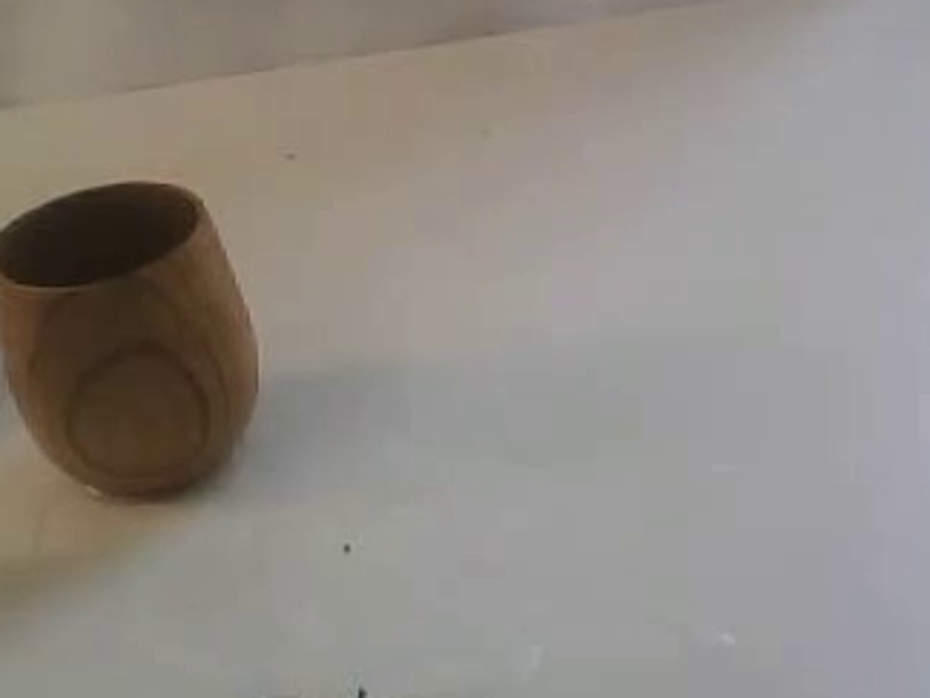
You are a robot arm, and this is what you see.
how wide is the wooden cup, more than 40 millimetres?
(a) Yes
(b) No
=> a
